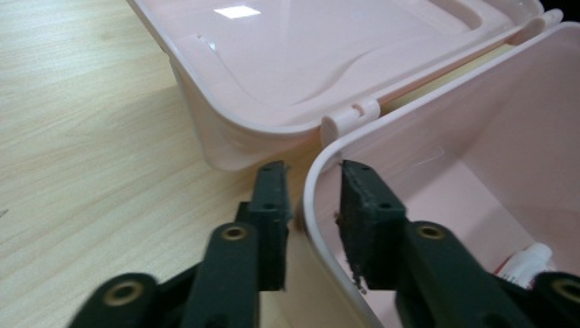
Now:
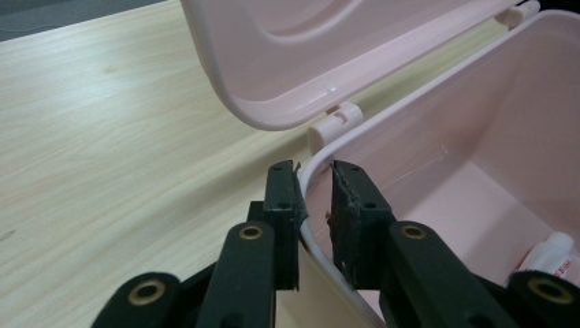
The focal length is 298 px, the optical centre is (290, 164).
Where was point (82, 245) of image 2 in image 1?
[84, 228]
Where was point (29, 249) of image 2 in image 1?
[25, 230]
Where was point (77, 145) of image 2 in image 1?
[73, 119]
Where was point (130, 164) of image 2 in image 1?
[133, 143]
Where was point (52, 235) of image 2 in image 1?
[50, 217]
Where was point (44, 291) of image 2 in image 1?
[45, 276]
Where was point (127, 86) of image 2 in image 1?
[127, 57]
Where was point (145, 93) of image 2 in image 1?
[147, 66]
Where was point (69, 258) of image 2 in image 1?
[70, 242]
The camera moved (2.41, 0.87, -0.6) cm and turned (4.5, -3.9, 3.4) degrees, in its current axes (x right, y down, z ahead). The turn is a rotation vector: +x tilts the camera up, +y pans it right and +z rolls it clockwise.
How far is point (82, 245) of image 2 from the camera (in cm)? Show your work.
In image 1: (84, 228)
Lens distortion: small
Without the rotation = (84, 228) rotated by (-4.5, 3.9, -3.4) degrees = (113, 261)
Shift in x = 113 − 82 = 31 px
Pixels from centre = 113 − 290 = -177 px
Depth = (focal length × move right − pixels from centre × move ahead) ÷ shift = (298 × 2.41 − (-177) × (-0.6)) ÷ 31 = (718.18 − 106.2) ÷ 31 = 611.98 ÷ 31 = 19.7 cm
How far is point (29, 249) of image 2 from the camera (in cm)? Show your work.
In image 1: (25, 230)
Lens distortion: small
Without the rotation = (25, 230) rotated by (-4.5, 3.9, -3.4) degrees = (59, 265)
Shift in x = 59 − 29 = 30 px
Pixels from centre = 59 − 290 = -231 px
Depth = (focal length × move right − pixels from centre × move ahead) ÷ shift = (298 × 2.41 − (-231) × (-0.6)) ÷ 30 = (718.18 − 138.6) ÷ 30 = 579.58 ÷ 30 = 19.3 cm
